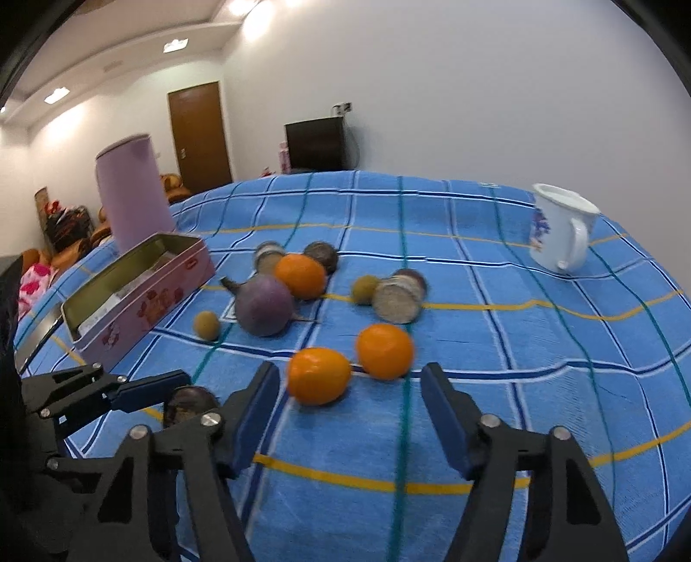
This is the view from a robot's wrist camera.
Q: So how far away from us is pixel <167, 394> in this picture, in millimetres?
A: 132 mm
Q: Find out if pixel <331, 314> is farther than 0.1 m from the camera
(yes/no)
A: yes
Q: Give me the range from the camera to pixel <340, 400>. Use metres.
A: 0.159 m
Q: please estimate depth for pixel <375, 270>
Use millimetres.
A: 278 mm
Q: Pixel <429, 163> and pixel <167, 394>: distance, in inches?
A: 61.5 in
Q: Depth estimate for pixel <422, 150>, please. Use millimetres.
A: 1315 mm
